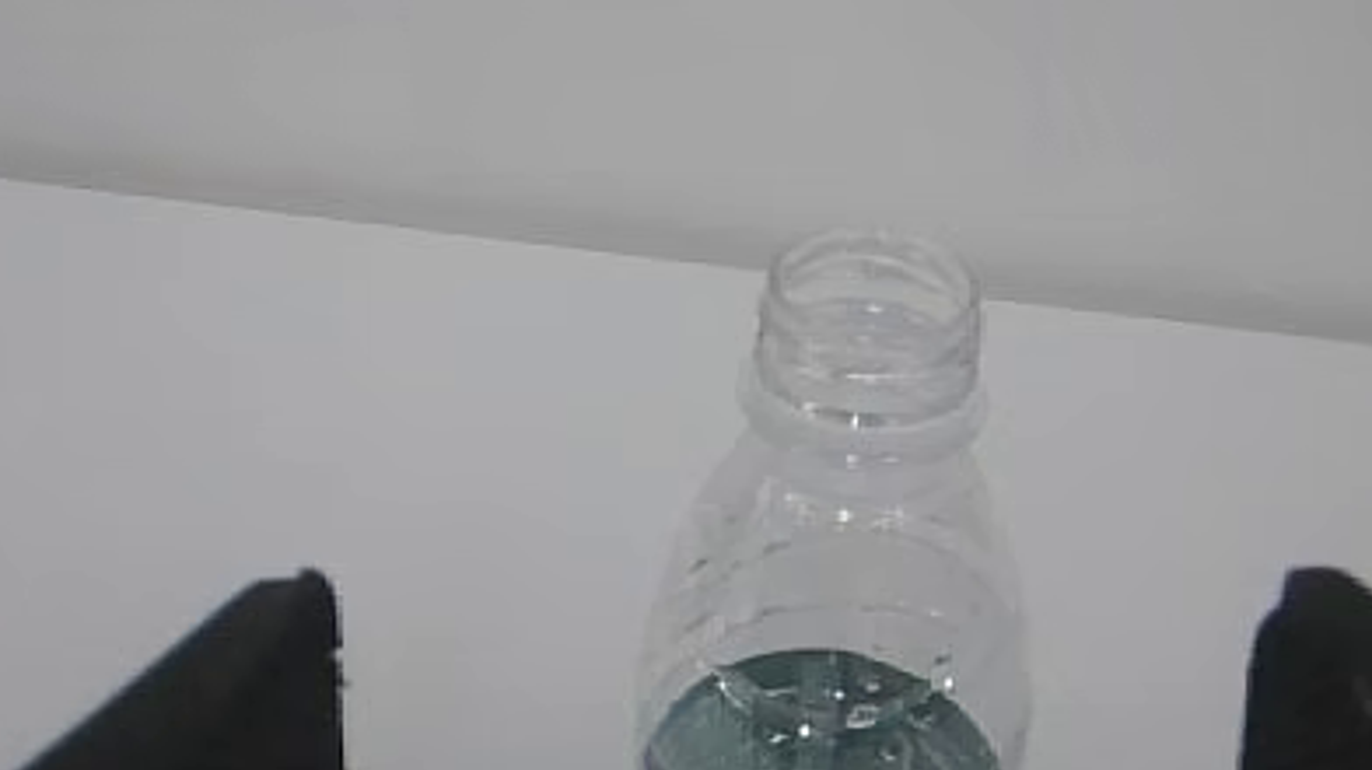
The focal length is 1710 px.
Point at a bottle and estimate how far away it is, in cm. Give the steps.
Pixel: (834, 694)
Endpoints: (638, 700), (1026, 709)
Size in the image = √((1026 - 638)² + (709 - 700)²) = 388 px
True size ≈ 5.7 cm
Distance from the camera = focal length × true size / size in the image = 1710 × 5.7 / 388 = 25.1 cm
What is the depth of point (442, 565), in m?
0.426
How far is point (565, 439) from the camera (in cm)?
47.5
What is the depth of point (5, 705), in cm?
37.9
